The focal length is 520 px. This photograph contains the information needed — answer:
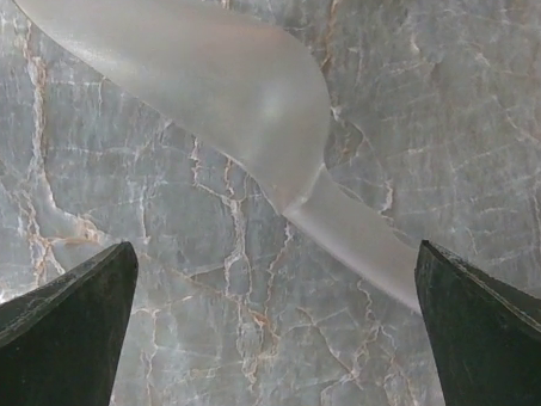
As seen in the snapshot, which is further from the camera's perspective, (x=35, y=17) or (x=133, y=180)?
(x=133, y=180)

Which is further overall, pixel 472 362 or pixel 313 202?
pixel 313 202

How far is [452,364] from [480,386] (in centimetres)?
1.7

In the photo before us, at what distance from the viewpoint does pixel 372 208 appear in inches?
8.38

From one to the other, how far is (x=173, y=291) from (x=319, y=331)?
67 millimetres

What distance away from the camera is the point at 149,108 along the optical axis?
194 mm

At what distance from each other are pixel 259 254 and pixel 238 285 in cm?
1.7

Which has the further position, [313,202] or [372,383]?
[372,383]

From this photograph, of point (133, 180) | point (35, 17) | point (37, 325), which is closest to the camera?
point (37, 325)

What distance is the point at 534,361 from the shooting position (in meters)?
0.081

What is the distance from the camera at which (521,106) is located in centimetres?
20.2

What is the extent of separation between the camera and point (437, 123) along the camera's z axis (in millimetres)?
203

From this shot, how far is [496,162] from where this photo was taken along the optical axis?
0.688ft

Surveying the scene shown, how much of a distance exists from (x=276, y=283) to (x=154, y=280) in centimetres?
5.1

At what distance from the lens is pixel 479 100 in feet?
0.658

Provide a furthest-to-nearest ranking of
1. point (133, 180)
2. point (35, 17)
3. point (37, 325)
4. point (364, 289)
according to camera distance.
point (364, 289)
point (133, 180)
point (35, 17)
point (37, 325)

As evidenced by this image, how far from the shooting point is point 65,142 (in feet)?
0.645

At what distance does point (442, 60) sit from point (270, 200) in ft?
0.282

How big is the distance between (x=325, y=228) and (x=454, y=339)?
0.332 feet

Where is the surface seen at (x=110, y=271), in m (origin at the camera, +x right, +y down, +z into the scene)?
(-0.040, 0.017, 0.129)

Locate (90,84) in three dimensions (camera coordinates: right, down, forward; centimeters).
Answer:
(-6.6, -4.4, 19.0)

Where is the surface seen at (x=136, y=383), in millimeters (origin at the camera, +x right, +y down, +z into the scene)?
(-60, 82, 234)

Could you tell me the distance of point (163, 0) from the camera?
0.181m
